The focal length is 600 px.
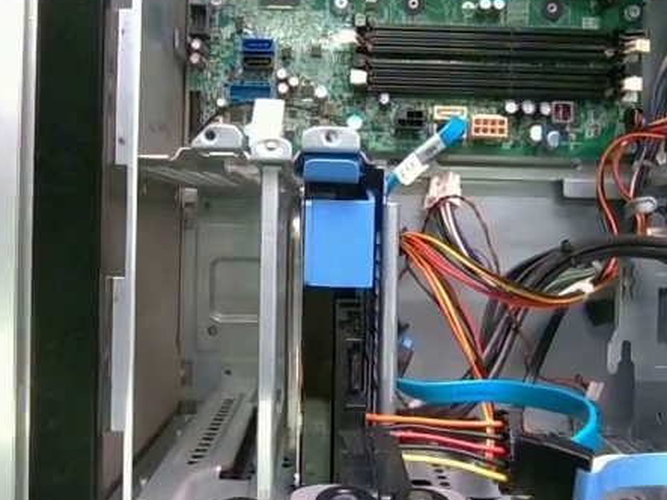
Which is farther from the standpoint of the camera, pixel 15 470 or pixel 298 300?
pixel 15 470

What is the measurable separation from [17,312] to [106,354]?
208mm

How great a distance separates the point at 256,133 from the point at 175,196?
0.260ft

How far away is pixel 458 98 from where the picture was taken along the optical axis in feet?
1.039

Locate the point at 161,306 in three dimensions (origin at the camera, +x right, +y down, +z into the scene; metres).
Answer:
(-0.084, 0.027, 0.290)

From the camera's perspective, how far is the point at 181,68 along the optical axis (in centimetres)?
31.1

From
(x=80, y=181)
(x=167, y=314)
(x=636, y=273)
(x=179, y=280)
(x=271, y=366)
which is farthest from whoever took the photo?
(x=179, y=280)

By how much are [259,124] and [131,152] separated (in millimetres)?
97

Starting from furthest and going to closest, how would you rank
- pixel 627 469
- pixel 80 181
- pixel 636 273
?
pixel 636 273, pixel 80 181, pixel 627 469

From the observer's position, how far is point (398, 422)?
0.184 metres

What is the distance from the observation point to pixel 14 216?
0.337m

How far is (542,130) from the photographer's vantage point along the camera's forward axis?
31.6cm

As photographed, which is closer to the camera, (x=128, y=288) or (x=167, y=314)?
(x=128, y=288)

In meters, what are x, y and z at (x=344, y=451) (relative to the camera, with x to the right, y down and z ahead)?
(0.003, 0.051, 0.152)

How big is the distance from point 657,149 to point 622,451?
0.155 meters

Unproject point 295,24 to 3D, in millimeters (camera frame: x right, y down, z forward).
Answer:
(-20, -121, 315)

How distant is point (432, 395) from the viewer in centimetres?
22.9

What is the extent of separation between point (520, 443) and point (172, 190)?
22.2 cm

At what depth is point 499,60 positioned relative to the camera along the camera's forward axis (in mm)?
312

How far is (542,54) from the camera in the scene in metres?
0.310

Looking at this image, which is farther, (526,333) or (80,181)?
(526,333)

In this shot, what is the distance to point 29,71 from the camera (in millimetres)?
334

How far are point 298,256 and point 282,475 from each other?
6.9 centimetres
